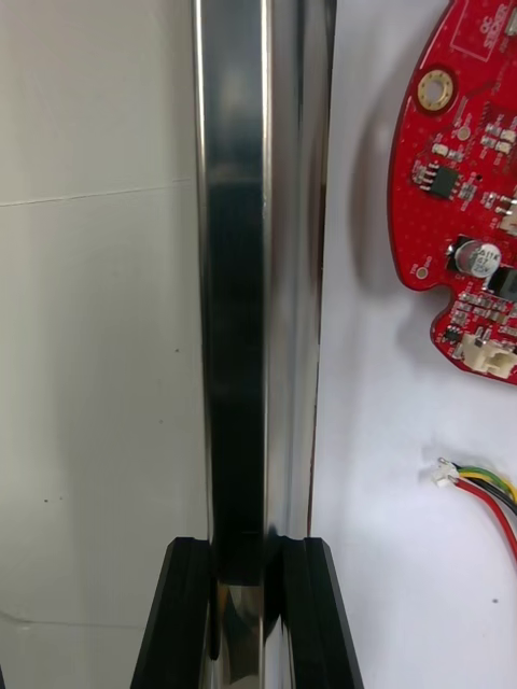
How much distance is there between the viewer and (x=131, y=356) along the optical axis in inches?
4.08

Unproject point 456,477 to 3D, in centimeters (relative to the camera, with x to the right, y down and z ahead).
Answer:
(5.2, 3.4, 10.6)

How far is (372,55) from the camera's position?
0.265ft

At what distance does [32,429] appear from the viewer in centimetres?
11.2

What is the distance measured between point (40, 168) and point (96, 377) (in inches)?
1.94

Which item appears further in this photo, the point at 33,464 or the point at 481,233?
the point at 33,464

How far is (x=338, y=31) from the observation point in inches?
3.15

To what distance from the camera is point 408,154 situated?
0.075 metres

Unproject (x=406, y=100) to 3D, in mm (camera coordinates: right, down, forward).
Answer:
(27, -42, 73)

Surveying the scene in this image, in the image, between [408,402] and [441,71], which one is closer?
[441,71]

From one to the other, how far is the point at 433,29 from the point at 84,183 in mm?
73

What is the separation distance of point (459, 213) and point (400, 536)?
8.3 cm

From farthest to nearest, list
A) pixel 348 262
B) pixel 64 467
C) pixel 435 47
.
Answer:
pixel 64 467 → pixel 348 262 → pixel 435 47

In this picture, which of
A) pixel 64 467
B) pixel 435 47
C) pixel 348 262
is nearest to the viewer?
pixel 435 47

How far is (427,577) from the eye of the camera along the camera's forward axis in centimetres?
11.7

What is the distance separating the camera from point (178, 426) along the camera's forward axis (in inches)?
4.27

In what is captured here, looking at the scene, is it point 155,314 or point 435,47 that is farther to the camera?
point 155,314

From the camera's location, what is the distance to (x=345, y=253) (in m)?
0.092

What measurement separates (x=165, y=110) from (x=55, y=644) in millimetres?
159

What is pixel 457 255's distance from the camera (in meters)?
0.080

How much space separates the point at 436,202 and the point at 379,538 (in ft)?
0.283

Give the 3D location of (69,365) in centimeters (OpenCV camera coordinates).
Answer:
(-4.5, 0.5, 10.6)

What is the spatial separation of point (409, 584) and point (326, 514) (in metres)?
0.033
